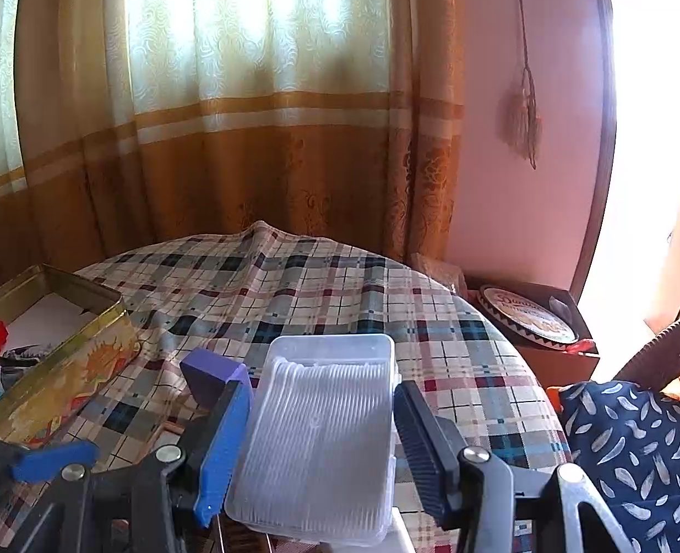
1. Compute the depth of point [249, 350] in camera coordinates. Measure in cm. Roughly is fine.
It's about 25 cm away.
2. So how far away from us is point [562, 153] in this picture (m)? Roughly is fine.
Depth: 0.67 m.
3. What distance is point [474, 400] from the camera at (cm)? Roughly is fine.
It's 19 cm away.
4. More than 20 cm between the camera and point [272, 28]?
yes
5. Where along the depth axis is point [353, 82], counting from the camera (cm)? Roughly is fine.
Somewhere near 57 cm.
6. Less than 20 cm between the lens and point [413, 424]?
yes
